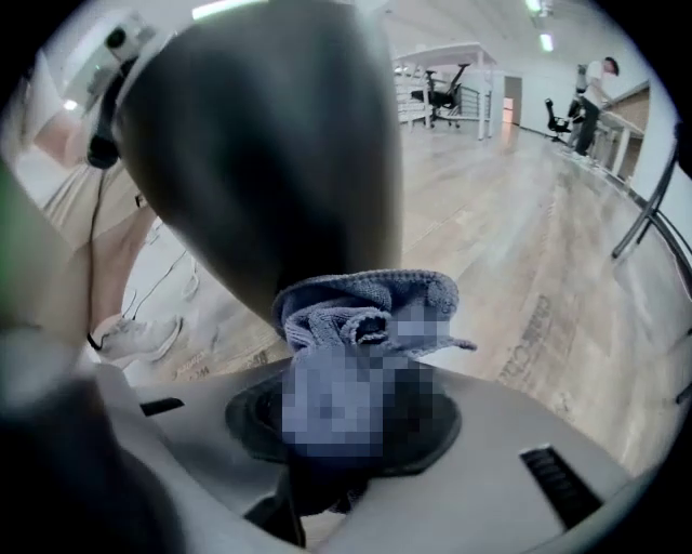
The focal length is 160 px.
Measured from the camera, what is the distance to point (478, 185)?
381 mm

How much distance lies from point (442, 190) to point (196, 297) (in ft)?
2.412

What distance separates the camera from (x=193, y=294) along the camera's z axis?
1.182ft

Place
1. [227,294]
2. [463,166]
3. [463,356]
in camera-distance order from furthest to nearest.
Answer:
[463,166] → [227,294] → [463,356]

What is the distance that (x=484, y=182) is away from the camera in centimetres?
38.8

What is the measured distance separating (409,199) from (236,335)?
0.488 m

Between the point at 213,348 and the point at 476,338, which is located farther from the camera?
the point at 213,348

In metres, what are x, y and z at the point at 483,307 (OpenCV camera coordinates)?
(0.186, 0.046, 0.178)

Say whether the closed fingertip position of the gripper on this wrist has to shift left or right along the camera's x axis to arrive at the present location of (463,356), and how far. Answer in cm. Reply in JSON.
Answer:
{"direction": "right", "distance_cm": 14.3}

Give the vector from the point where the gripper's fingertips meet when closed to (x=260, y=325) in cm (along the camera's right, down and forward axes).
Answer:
(-13.3, 3.2, 14.0)

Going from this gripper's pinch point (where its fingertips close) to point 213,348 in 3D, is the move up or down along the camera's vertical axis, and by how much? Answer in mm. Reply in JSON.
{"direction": "down", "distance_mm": 83}

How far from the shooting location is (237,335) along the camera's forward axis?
24.2 centimetres

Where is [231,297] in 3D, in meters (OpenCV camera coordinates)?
(-0.242, 0.050, 0.309)

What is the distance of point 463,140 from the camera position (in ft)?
3.009

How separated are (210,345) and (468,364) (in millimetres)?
402

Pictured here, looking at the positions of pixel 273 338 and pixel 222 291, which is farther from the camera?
pixel 222 291

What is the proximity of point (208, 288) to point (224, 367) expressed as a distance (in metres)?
0.251

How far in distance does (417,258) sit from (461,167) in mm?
567

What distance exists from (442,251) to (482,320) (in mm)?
132

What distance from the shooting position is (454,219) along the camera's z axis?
30.2 cm

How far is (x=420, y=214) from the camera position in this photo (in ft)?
1.104

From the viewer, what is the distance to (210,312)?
0.973 ft

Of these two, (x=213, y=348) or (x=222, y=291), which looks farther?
(x=222, y=291)

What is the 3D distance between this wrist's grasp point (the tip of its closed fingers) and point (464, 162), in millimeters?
852

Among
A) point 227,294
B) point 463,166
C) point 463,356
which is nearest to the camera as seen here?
point 463,356

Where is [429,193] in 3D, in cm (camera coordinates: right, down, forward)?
(23.3, -22.1, 39.3)

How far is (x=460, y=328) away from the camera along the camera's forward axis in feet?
0.566
